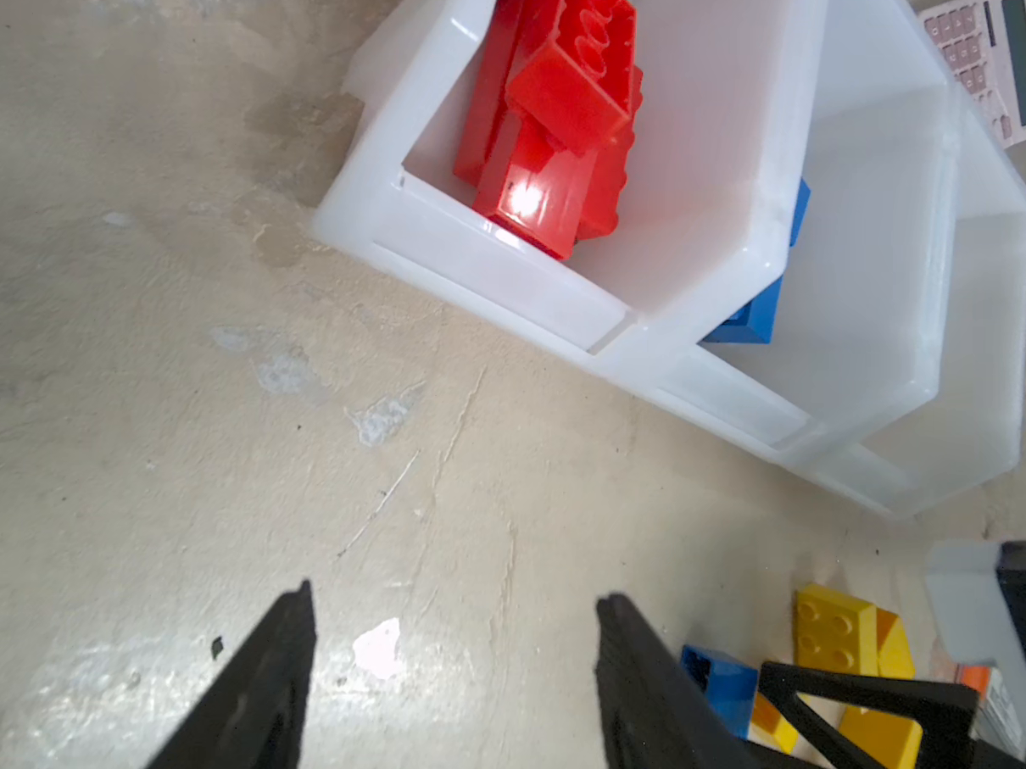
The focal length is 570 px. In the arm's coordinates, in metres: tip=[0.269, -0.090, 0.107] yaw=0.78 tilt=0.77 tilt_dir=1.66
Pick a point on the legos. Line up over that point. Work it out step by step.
Legos: pixel (570, 66)
Spot straight below the gripper: (284, 511)
Error right in the picture ≈ 0.052 m
Error up in the picture ≈ 0.116 m
Picture right, in the arm's axes = (cos(yaw), sin(yaw)) = (cos(0.78), sin(0.78)) = (0.711, 0.703)
Picture up, in the arm's axes = (-sin(yaw), cos(yaw)) = (-0.703, 0.711)
Move = error right * picture right + error up * picture up = 0.052 * (0.711, 0.703) + 0.116 * (-0.703, 0.711) = (-0.045, 0.119) m
Target = tip + move = (0.269, -0.090) + (-0.045, 0.119) = (0.224, 0.029) m
Length of the move = sqrt((-0.045)^2 + 0.119^2) = 0.127 m
Lined up already (within 0.02 m)? 0.127 >= 0.02, so no
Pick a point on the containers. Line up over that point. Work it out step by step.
Containers: pixel (712, 101)
Spot straight below the gripper: (284, 511)
Error right in the picture ≈ 0.131 m
Error up in the picture ≈ 0.128 m
Picture right, in the arm's axes = (cos(yaw), sin(yaw)) = (cos(0.78), sin(0.78)) = (0.711, 0.703)
Picture up, in the arm's axes = (-sin(yaw), cos(yaw)) = (-0.703, 0.711)
Move = error right * picture right + error up * picture up = 0.131 * (0.711, 0.703) + 0.128 * (-0.703, 0.711) = (0.003, 0.183) m
Target = tip + move = (0.269, -0.090) + (0.003, 0.183) = (0.272, 0.093) m
Length of the move = sqrt(0.003^2 + 0.183^2) = 0.183 m
Lined up already (within 0.02 m)? 0.183 >= 0.02, so no
